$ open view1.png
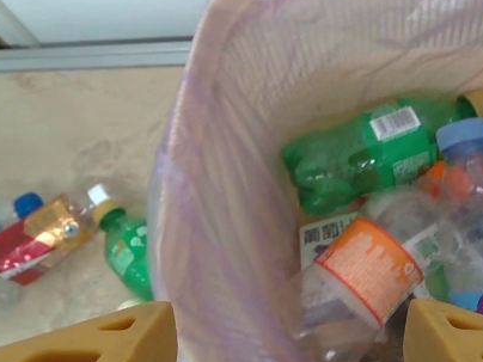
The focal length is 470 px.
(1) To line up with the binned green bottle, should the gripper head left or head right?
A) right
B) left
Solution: A) right
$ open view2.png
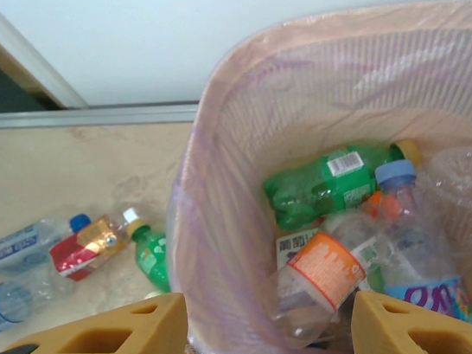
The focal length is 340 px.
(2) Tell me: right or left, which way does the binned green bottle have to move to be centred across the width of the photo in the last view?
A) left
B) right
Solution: A) left
